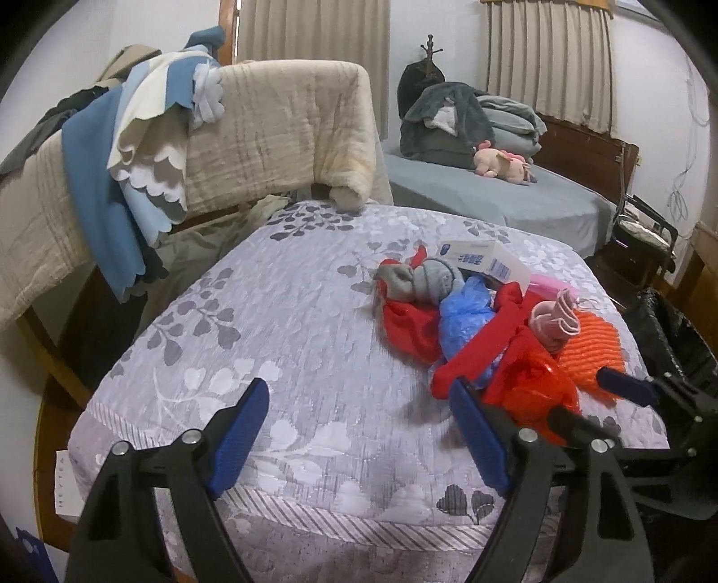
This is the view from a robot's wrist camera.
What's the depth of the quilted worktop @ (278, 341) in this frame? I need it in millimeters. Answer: Estimated at 230 millimeters.
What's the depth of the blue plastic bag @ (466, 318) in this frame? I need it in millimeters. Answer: Estimated at 181 millimeters.
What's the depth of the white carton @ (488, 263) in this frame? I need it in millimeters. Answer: Estimated at 205 millimeters.
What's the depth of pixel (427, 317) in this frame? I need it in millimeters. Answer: Estimated at 215 millimeters.
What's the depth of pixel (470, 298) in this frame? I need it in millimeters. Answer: Estimated at 194 millimeters.
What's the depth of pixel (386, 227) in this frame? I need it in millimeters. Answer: Estimated at 421 millimeters.
